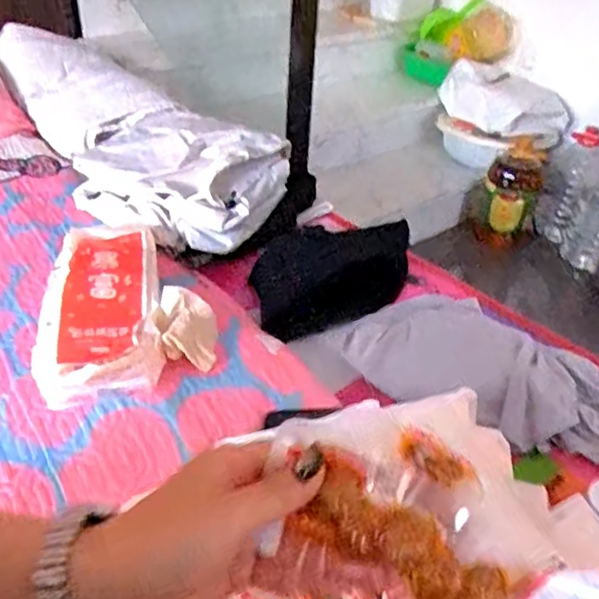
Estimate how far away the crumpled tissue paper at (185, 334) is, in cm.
75.5
